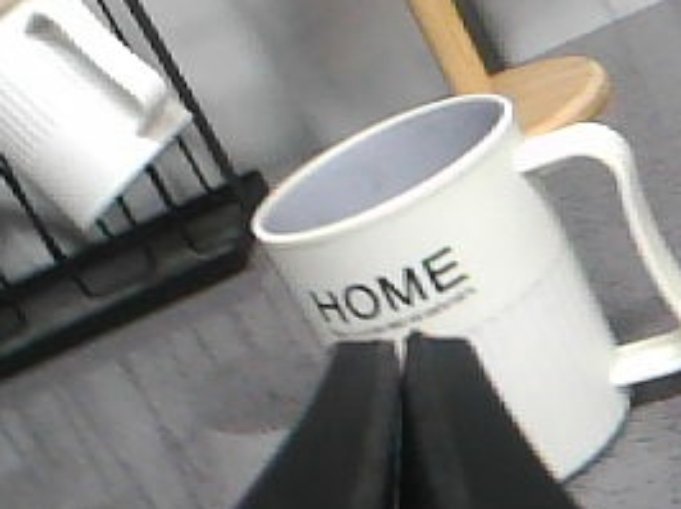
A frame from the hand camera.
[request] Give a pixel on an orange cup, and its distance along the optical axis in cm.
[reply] This image doesn't seem to have an orange cup in it.
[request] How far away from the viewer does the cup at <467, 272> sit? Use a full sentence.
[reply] The distance between the lens and the cup at <467, 272> is 33.5 centimetres.
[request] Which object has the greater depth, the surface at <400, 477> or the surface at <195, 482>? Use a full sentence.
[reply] Comparing the surface at <400, 477> with the surface at <195, 482>, the object at greater depth is the surface at <195, 482>.
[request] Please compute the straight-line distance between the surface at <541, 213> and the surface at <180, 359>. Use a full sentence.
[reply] The vector from the surface at <541, 213> to the surface at <180, 359> has a length of 26.6 centimetres.
